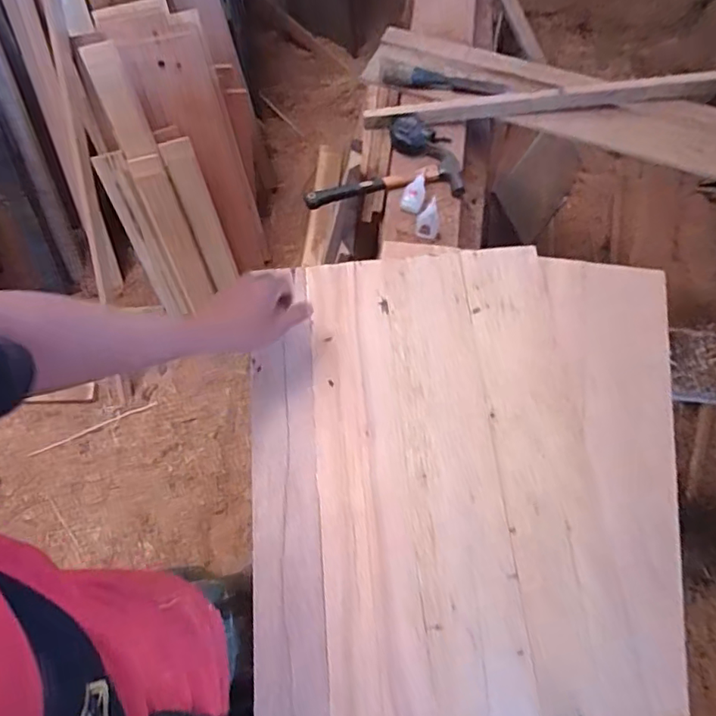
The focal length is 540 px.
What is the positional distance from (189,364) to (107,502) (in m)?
0.46

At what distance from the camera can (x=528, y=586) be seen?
0.57 m

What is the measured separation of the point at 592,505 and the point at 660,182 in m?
1.40

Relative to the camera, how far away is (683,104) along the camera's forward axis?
1.10 meters

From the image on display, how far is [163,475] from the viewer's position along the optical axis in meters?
1.53

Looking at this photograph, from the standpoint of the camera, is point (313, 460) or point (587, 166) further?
point (587, 166)

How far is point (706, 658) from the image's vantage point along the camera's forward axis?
3.795 ft

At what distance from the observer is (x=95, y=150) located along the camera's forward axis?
1.48m

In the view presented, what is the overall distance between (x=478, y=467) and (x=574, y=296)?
1.006ft

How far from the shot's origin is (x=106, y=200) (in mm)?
1598

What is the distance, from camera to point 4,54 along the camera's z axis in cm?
148.0

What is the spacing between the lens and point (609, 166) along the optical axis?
5.410 ft

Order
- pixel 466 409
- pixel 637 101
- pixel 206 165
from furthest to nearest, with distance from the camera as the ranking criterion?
1. pixel 206 165
2. pixel 637 101
3. pixel 466 409

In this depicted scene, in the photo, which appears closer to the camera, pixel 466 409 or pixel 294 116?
pixel 466 409

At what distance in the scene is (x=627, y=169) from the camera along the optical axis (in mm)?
1641

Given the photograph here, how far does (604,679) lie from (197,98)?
1.61 metres

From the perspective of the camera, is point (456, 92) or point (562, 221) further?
point (562, 221)

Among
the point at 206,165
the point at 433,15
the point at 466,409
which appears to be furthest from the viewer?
the point at 206,165

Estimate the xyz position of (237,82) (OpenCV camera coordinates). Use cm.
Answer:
(-33.8, -76.2, 157.8)

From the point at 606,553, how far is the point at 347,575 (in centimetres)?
29.1

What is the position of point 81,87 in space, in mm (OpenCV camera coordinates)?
(-720, -696, 1466)

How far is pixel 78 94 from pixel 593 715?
1732 millimetres

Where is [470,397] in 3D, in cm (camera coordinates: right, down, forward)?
(14.3, 5.3, 68.1)
